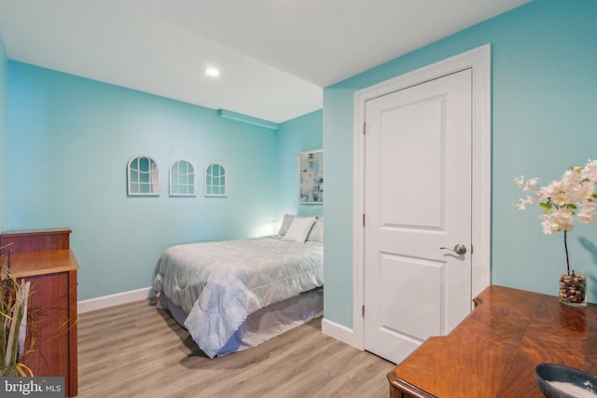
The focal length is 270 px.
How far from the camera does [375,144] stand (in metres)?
2.17

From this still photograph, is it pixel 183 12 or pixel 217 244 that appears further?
pixel 217 244

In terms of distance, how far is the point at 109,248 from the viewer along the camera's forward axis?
323 centimetres

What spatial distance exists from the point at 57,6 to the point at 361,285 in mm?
3174

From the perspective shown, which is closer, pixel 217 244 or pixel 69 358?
pixel 69 358

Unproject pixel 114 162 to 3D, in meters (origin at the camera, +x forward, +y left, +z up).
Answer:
(3.27, 2.26, 0.45)

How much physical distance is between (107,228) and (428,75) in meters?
3.70

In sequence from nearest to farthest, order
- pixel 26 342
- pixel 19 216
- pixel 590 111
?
pixel 590 111 < pixel 26 342 < pixel 19 216

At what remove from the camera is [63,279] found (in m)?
1.68

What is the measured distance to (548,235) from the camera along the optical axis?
143 centimetres

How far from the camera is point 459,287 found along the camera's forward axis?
174 centimetres

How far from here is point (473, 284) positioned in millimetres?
1681

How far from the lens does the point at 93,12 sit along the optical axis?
6.63 ft

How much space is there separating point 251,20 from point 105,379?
2653 mm

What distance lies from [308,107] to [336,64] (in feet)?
6.61

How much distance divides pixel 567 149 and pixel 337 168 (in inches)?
59.2

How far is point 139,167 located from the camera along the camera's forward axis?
3.46m

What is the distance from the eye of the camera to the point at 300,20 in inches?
65.2

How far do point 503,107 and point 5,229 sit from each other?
406cm

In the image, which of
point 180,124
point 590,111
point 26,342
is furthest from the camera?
point 180,124

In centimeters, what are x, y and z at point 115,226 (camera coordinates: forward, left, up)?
(327, 225, -34)

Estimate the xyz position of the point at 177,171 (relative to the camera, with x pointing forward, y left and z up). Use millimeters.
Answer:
(3777, 1709, 383)

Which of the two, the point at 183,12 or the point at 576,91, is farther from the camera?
the point at 183,12
